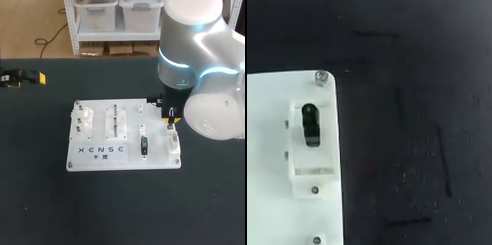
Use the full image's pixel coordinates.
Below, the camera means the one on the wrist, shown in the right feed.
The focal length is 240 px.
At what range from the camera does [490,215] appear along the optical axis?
174mm

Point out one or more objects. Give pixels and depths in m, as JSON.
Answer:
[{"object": "board", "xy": [251, 186], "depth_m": 0.134}]

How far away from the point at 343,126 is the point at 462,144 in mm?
99

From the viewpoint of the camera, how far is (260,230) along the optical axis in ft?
0.414

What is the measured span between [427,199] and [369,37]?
0.145 m

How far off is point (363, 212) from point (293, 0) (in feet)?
0.679

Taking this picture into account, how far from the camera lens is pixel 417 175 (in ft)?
0.559

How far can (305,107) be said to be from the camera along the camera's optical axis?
0.346 ft

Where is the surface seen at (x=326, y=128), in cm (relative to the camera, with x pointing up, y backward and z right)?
(-0.3, -13.7, -2.5)

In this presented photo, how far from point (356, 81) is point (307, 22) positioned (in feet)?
0.247

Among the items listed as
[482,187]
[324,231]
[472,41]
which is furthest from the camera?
[472,41]

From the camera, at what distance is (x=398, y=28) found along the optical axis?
22.0 cm

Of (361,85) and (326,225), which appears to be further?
(361,85)

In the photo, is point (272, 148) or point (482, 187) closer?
point (272, 148)

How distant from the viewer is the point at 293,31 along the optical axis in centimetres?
19.4

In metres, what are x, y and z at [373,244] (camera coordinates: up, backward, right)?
(-0.082, -0.146, 0.005)

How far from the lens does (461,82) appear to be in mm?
213

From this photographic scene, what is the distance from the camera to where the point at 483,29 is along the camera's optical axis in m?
0.257
